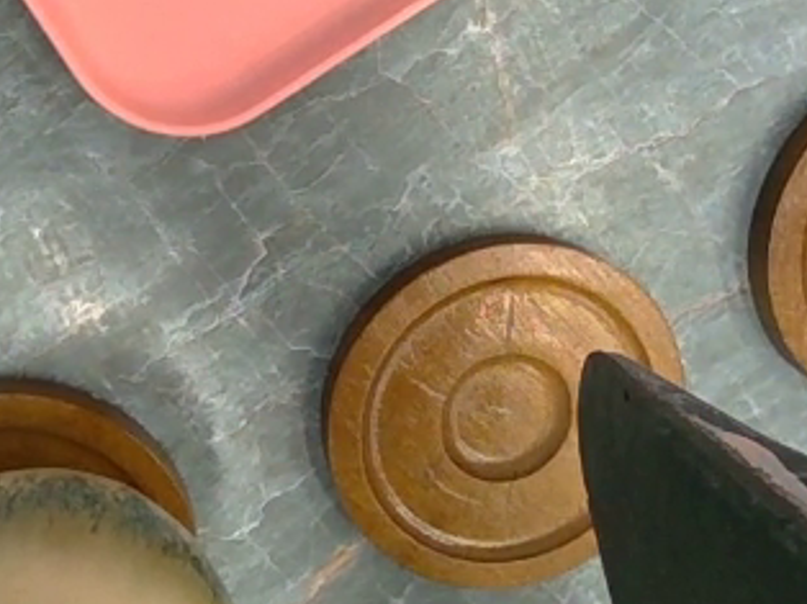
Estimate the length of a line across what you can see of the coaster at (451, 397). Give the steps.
True size ≈ 10.6 cm
Edge pixels: (411, 566), (566, 247)
Apparent size = sqrt((566 - 411)^2 + (566 - 247)^2) = 355 px
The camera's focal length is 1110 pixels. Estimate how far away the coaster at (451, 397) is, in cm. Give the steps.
Depth = focal length * true size / apparent size = 1110 * 10.6 / 355 = 33.1 cm
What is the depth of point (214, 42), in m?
0.297
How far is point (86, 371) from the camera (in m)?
0.317
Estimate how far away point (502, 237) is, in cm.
32.1
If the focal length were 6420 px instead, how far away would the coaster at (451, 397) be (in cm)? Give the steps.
Depth = focal length * true size / apparent size = 6420 * 10.6 / 355 = 191.7 cm
